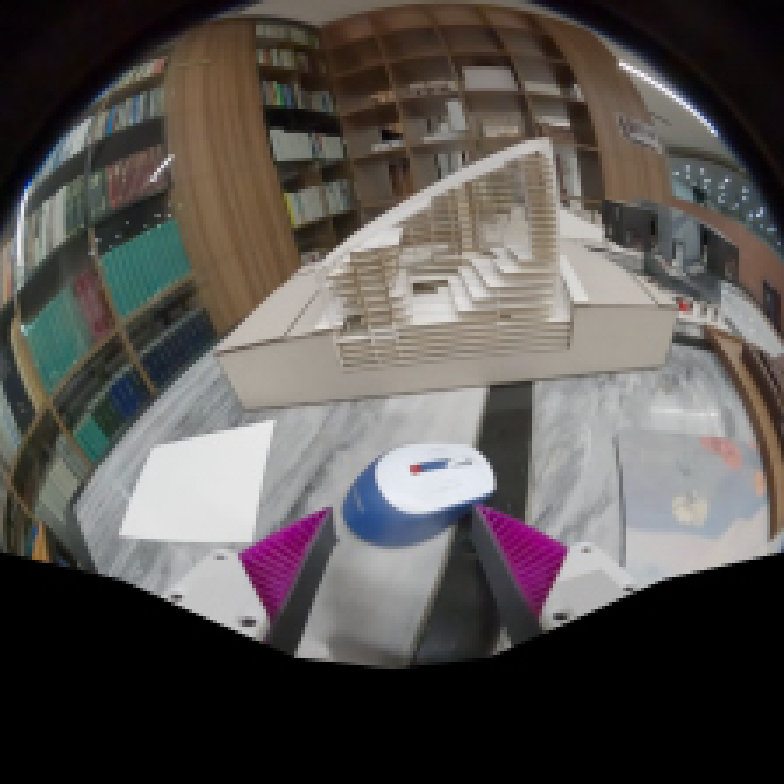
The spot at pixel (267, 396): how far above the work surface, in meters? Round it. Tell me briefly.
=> Measured up from the work surface, the spot at pixel (267, 396) is at 0.02 m.
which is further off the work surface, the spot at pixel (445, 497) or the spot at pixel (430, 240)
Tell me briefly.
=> The one that's higher is the spot at pixel (430, 240).
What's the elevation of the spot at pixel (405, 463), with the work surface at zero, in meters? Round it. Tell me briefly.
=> Relative to the work surface, the height of the spot at pixel (405, 463) is 0.04 m.
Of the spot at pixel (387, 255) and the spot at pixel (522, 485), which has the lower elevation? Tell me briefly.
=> The one that's lower is the spot at pixel (522, 485).
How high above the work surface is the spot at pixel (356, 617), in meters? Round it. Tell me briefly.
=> Relative to the work surface, the height of the spot at pixel (356, 617) is 0.00 m.
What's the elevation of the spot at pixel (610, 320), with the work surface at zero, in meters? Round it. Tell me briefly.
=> The spot at pixel (610, 320) is 0.07 m above the work surface.
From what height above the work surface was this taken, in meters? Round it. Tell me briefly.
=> The lens's height over the work surface is 0.20 m.
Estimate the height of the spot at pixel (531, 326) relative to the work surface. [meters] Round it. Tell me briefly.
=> Relative to the work surface, the height of the spot at pixel (531, 326) is 0.07 m.
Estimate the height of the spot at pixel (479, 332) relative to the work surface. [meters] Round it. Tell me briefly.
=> The spot at pixel (479, 332) is 0.07 m above the work surface.
